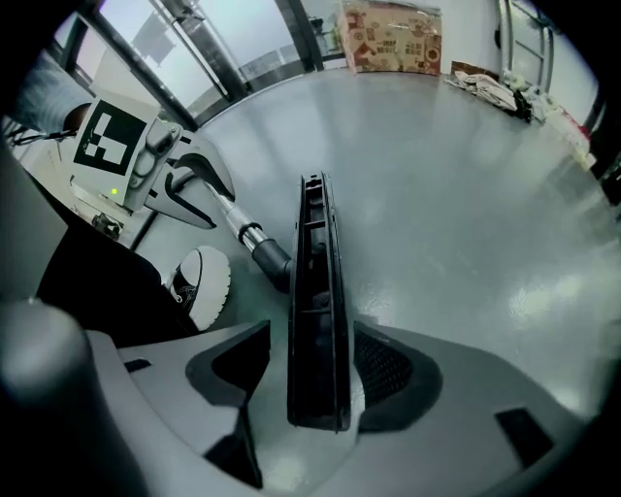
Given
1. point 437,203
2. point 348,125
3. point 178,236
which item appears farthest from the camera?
point 178,236

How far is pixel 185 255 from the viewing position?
312mm

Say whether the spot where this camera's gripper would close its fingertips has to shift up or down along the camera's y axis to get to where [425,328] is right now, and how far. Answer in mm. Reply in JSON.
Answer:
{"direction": "down", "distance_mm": 37}

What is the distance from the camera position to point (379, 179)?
22.3 centimetres

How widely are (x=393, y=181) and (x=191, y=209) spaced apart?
0.308m

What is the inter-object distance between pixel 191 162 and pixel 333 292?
217 mm

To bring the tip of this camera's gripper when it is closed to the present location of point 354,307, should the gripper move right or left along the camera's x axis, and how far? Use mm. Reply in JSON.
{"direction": "right", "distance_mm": 60}

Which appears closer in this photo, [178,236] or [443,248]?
[443,248]

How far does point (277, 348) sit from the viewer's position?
173mm

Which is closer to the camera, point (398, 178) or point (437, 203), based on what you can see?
point (437, 203)

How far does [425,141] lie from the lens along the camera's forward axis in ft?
0.734

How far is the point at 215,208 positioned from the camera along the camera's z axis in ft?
1.093

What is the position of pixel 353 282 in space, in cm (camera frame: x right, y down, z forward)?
(5.4, 4.0, 18.1)

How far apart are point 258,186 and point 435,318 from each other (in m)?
0.394

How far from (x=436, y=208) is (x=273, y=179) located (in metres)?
0.317

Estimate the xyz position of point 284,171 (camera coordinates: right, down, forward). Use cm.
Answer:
(-5.9, -18.0, 30.1)

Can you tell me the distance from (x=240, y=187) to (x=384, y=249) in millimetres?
353

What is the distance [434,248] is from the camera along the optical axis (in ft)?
0.531

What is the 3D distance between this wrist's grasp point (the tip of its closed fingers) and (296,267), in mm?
42

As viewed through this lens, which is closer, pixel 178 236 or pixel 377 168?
pixel 377 168

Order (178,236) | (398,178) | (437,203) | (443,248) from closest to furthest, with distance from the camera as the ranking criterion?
1. (443,248)
2. (437,203)
3. (398,178)
4. (178,236)

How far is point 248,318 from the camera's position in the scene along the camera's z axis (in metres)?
0.199

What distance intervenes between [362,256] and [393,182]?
142 millimetres

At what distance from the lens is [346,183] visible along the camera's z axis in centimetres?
23.9

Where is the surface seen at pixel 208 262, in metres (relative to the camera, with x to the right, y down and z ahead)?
(-0.150, 0.015, 0.188)

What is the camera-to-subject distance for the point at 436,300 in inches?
5.57

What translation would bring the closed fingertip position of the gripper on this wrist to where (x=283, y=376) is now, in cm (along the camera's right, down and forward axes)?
(-2.9, 11.1, 5.1)
